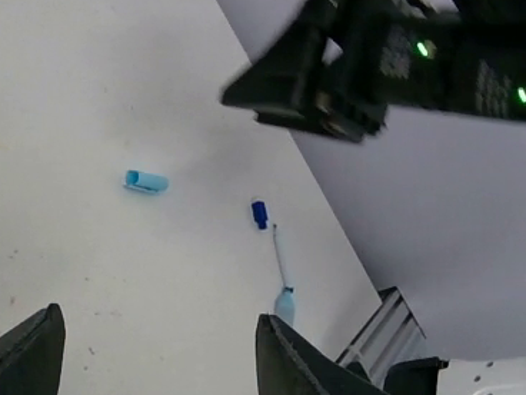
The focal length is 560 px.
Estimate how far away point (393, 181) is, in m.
0.776
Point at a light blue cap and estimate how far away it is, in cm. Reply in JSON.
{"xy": [137, 181], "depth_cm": 54.9}
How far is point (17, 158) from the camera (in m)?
0.487
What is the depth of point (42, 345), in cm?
12.3
